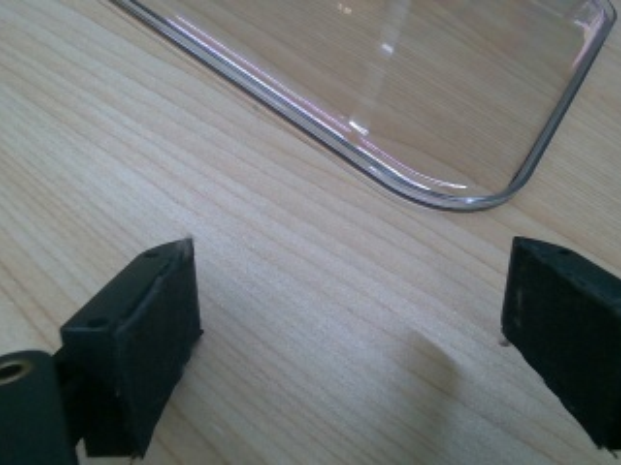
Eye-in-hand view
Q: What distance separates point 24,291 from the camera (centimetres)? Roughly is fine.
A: 10 centimetres.
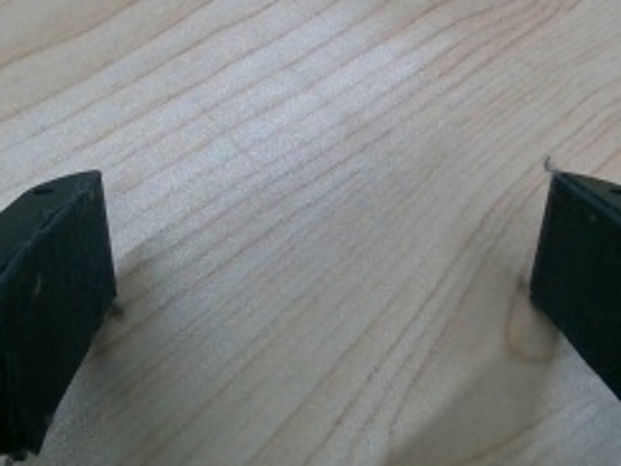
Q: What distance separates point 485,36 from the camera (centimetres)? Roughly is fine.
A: 13 centimetres.
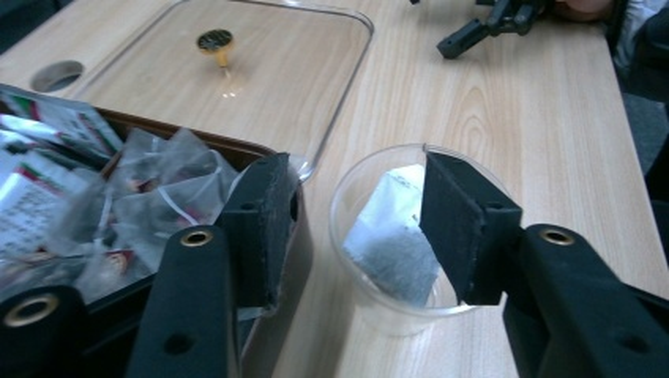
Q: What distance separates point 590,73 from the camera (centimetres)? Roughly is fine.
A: 31 centimetres.
